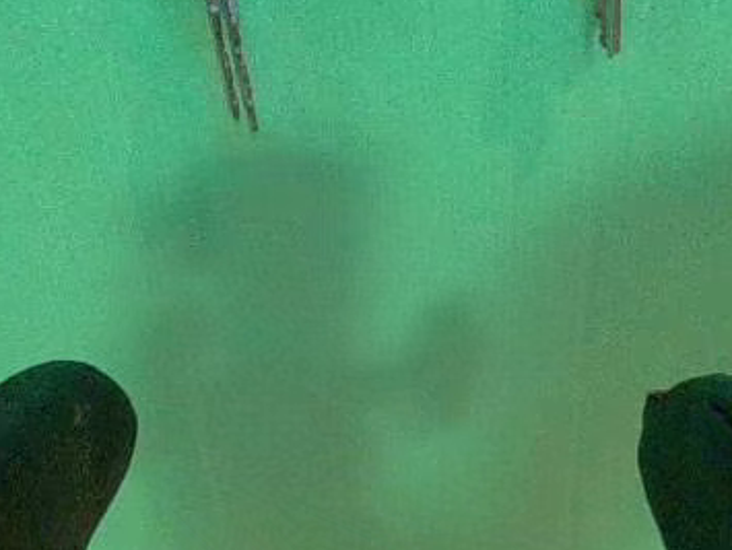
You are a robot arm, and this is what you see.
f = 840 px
[request] Please estimate how far pixel (384, 435) lies from pixel (357, 413). Answer in m.
[reply] Between pixel (384, 435) and pixel (357, 413), the distance is 0.014m.
[request] How far does the camera sit from pixel (384, 435), in m?
[reply] The depth at pixel (384, 435) is 0.280m.
[request] Farther one, pixel (378, 250) or pixel (23, 392)?
[reply] Looking at pixel (378, 250) and pixel (23, 392), the one further back is pixel (378, 250).
[request] Pixel (512, 54) nearer to the lens than pixel (357, 413)? Reply YES or NO.
[reply] YES
[request] Give me the depth of pixel (366, 347). Answer in m.
[reply] Pixel (366, 347) is at a depth of 0.259m.
